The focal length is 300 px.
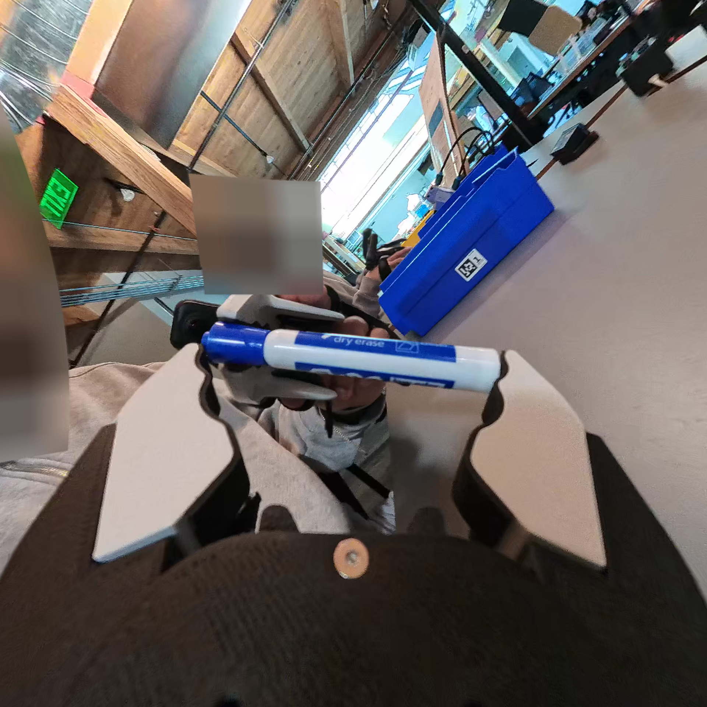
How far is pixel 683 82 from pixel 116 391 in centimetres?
80.0

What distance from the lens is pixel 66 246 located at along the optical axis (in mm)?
2794

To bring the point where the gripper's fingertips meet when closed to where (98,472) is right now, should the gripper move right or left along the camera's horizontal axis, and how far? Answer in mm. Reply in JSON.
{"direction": "left", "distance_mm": 58}

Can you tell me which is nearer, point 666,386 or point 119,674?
point 119,674

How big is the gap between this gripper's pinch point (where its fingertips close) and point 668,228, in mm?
258

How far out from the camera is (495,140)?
11.329ft

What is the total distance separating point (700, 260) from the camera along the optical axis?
0.583ft

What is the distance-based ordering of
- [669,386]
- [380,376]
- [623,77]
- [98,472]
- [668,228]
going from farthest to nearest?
[623,77], [668,228], [669,386], [380,376], [98,472]

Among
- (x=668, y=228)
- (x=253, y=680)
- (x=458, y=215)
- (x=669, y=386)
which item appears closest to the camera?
(x=253, y=680)

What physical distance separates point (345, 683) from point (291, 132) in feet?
19.957

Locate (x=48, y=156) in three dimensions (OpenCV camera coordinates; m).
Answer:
(-1.954, -1.261, 1.900)

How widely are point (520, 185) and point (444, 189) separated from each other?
494 mm

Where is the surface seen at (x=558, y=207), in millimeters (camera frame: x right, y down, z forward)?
(292, -209, 423)

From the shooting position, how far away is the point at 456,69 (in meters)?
4.804

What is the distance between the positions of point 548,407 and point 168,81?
2.681m

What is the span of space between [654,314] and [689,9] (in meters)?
2.325

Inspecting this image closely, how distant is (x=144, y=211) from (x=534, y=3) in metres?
4.109

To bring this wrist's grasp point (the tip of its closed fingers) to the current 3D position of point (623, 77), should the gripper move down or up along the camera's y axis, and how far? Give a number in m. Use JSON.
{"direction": "up", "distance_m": 0.432}

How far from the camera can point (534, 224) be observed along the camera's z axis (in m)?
0.434

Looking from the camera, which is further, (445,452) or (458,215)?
(458,215)

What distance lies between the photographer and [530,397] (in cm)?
9.3

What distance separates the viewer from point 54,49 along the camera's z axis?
1.381 m

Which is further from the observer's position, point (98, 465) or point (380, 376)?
point (380, 376)

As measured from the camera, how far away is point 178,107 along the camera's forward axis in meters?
1.852

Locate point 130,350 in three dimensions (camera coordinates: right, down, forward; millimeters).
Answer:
(-2950, -41, 3918)

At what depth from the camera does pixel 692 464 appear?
4.59 inches

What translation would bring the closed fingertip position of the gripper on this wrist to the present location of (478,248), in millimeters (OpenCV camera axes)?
(189, -151, 302)
